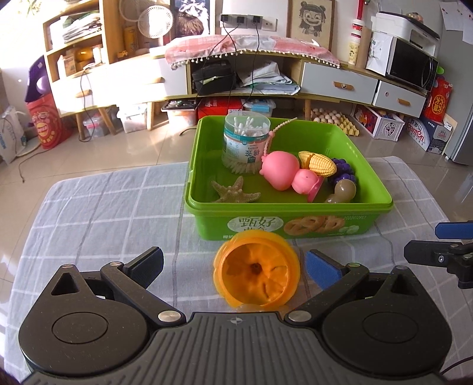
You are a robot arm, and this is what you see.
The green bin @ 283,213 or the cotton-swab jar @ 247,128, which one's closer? The green bin
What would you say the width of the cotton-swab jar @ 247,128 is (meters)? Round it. 0.06 m
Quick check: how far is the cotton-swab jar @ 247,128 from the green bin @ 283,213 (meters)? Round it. 0.14 m
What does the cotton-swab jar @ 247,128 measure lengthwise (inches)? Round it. 4 in
